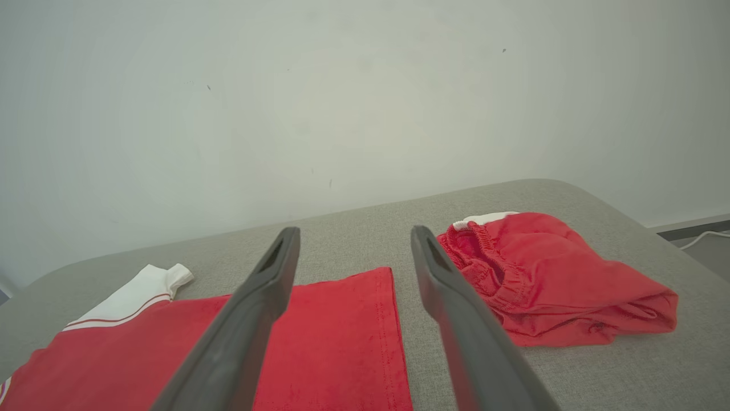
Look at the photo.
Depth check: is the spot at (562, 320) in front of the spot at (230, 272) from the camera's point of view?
yes
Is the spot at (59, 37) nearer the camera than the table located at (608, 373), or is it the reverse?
table located at (608, 373)
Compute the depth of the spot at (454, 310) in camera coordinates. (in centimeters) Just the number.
7.2
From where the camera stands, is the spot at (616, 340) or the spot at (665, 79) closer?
spot at (616, 340)
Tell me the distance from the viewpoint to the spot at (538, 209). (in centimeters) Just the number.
40.5
